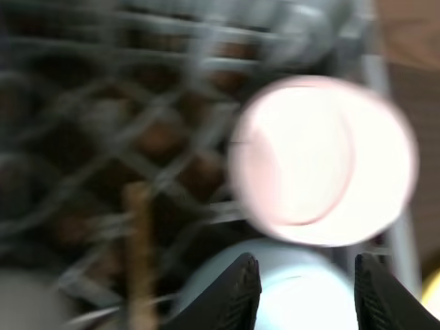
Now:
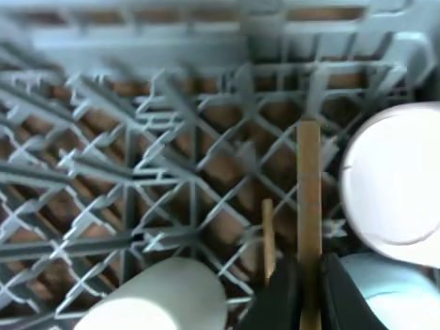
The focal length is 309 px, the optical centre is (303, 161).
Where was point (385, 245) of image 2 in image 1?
[281, 227]
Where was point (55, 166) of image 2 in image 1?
out of view
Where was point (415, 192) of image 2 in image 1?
[314, 168]
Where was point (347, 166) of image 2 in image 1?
[239, 141]
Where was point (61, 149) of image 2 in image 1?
out of view
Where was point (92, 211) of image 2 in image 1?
out of view
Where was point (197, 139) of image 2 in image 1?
[23, 99]
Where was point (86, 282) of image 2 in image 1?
out of view
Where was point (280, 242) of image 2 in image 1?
[152, 234]
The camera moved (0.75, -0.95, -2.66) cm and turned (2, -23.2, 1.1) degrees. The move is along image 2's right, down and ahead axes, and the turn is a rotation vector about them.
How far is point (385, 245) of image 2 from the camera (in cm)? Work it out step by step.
Same point in image 1: (281, 227)
Lens distortion: small
Corrected for the turn = (281, 227) rotated by (-2, 23.2, -1.1) degrees = (412, 242)
Disparity in x = 412 - 385 = 27 px
Pixels from centre = 412 - 303 = 109 px
Depth = (focal length * move right - pixels from centre * move ahead) / disparity = (309 * 0.75 - 109 * (-2.66)) / 27 = (231.75 - (-289.94)) / 27 = 521.69 / 27 = 19.3 cm
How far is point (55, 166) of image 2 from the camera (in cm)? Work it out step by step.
Same point in image 1: out of view, so can't triangulate
Depth by eye ≈ 26.7 cm
